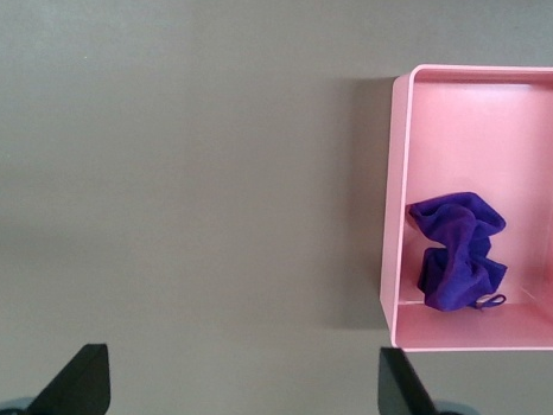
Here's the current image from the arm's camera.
Pixel x=106, y=34 and pixel x=192, y=351: which is further from the camera?
Answer:
pixel x=192, y=351
Estimate how far from the lens pixel x=138, y=56 is.
Answer:
approx. 544 millimetres
the camera and pixel x=246, y=186 more than 350 millimetres apart? Yes or no?
Answer:
yes
From where this photo was taken, how far away is pixel x=141, y=122?
Answer:
approx. 563 millimetres
Estimate the true distance between pixel x=192, y=351 and pixel x=141, y=122.
Answer:
approx. 319 millimetres
Find the distance between pixel x=235, y=304 and the camera.
Answer:
approx. 627 millimetres
How far is pixel x=235, y=304 away from pixel x=106, y=34?
Answer:
approx. 377 millimetres
